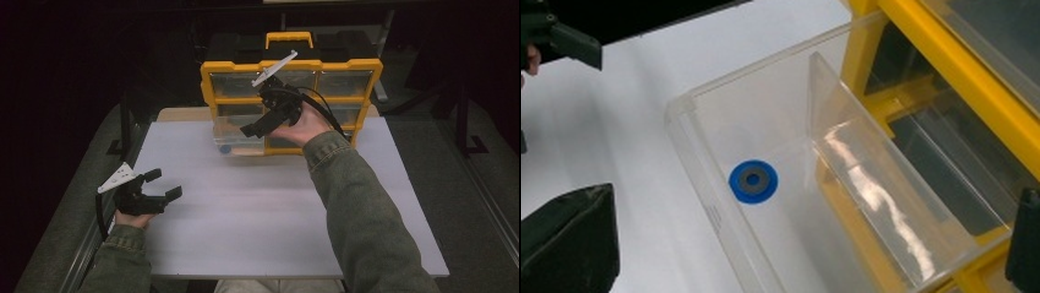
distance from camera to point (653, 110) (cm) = 42.0
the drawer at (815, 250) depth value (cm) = 30.9
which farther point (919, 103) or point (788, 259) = point (788, 259)
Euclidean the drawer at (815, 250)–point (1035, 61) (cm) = 21.0
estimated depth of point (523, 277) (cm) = 5.7
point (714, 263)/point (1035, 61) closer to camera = point (1035, 61)
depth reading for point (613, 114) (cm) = 41.7
